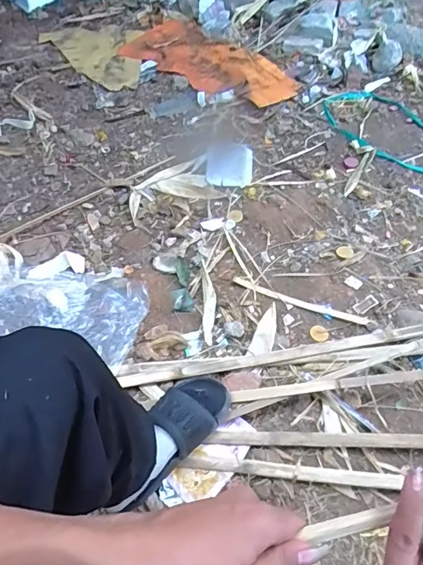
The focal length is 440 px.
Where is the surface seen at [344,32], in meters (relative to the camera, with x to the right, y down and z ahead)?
(0.436, -0.823, 1.448)

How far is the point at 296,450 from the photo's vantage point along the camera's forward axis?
0.785 meters

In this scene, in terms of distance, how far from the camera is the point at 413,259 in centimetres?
100.5

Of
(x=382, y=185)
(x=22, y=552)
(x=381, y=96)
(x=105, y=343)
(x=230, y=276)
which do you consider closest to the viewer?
(x=22, y=552)

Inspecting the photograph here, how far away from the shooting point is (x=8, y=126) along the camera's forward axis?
53.56 inches

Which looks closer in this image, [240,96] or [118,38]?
[240,96]

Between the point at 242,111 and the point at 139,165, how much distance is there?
13.81 inches

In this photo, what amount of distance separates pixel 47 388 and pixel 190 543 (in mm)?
158

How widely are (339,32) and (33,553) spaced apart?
1624 mm

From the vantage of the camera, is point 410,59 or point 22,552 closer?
point 22,552

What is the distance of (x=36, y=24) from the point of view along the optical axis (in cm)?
178.0

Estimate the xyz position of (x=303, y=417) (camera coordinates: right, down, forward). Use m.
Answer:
(0.173, 0.253, 0.826)

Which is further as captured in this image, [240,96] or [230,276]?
[240,96]

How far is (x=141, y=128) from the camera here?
1.330 meters

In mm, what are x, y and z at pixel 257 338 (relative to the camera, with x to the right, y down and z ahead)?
(96, 115, 913)

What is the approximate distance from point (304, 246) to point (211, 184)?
313 mm

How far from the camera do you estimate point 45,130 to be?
1.333 metres

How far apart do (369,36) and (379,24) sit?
0.066m

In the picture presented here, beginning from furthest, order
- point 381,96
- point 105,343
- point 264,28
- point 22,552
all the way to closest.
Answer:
point 264,28 → point 381,96 → point 105,343 → point 22,552

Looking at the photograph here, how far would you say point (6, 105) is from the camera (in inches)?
55.99

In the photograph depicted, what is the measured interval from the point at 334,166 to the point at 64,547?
110.1 cm

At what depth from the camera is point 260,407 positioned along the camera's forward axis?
0.804 m

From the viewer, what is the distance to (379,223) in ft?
3.502
